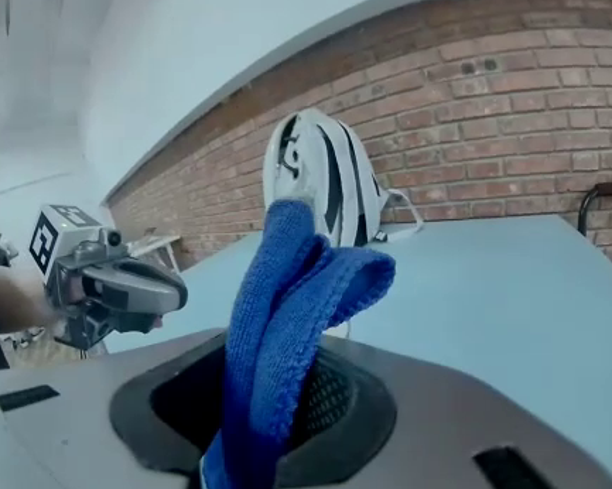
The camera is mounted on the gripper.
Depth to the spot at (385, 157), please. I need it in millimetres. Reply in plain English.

The depth is 686 millimeters.

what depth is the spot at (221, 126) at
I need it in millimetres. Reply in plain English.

Around 931 millimeters.

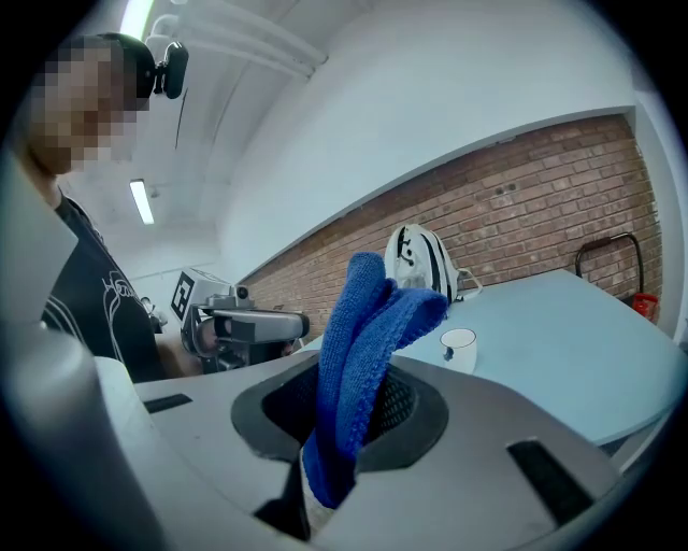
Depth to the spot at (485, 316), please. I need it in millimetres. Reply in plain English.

The depth is 461 millimeters.

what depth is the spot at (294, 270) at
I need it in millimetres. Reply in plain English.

Around 1728 millimeters.

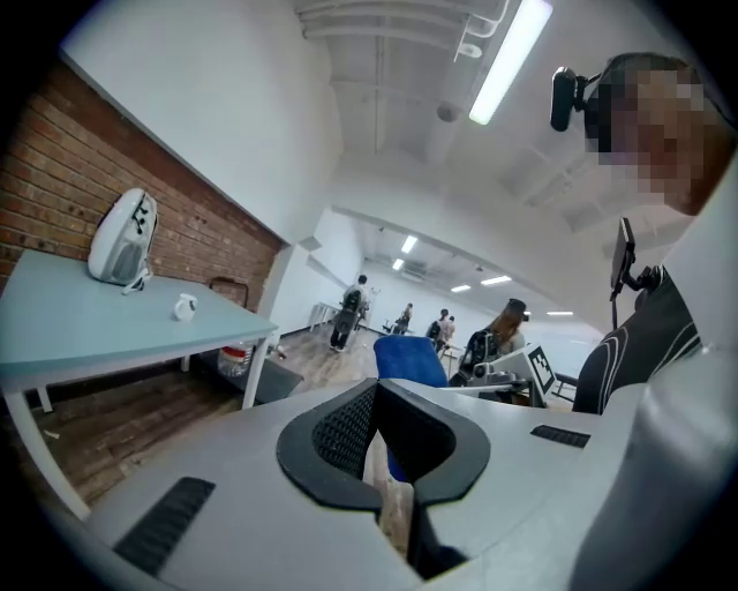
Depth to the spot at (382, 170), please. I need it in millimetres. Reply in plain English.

The depth is 2142 millimeters.

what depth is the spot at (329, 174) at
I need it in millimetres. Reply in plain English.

Around 2101 millimeters.

